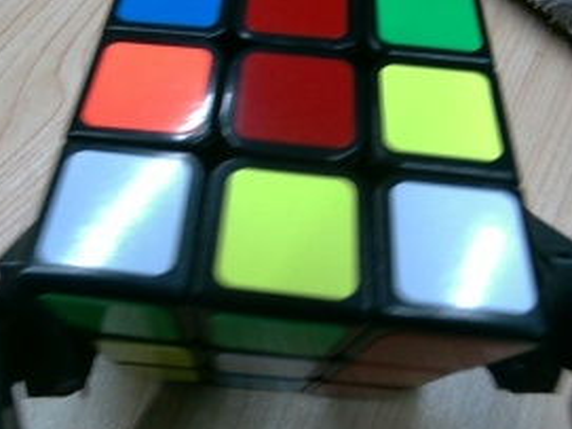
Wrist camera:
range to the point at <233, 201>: 60 mm
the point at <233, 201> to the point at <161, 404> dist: 54 mm
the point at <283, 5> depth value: 77 mm
